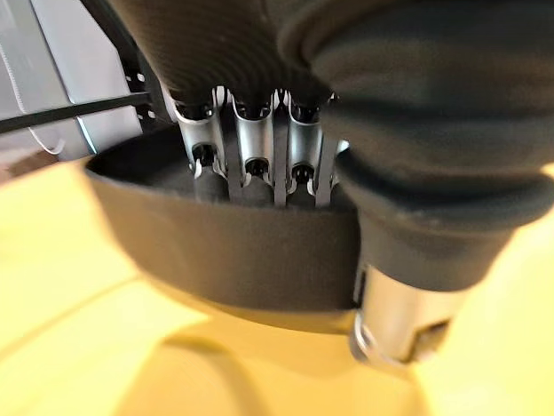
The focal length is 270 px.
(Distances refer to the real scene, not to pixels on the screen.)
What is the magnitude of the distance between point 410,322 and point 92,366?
5.32 inches

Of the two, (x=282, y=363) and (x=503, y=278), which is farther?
(x=503, y=278)

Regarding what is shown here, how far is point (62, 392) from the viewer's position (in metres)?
0.110

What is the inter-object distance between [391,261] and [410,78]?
4.2 centimetres

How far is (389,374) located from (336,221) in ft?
0.216

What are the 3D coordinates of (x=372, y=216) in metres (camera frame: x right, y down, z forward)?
(0.023, 0.002, 0.065)

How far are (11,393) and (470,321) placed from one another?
202 mm

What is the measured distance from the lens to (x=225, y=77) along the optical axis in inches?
3.29

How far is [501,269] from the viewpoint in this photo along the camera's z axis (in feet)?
0.458

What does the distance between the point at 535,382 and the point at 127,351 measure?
169mm

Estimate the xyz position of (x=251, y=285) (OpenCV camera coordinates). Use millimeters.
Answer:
(-10, 31, 104)

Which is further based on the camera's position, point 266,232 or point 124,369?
point 124,369

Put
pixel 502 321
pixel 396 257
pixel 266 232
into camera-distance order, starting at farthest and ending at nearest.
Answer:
pixel 502 321 → pixel 266 232 → pixel 396 257

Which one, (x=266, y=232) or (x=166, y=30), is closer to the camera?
(x=166, y=30)

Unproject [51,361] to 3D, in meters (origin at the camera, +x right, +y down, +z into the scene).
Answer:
(-0.106, 0.072, 0.124)

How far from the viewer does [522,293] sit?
124 millimetres

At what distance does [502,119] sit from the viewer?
0.042 metres

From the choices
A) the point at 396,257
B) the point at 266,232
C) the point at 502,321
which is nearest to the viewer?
the point at 396,257

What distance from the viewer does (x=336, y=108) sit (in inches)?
2.43

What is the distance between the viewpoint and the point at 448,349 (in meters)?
0.105

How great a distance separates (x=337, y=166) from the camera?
0.230 ft

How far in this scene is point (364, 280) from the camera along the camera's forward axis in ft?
0.267
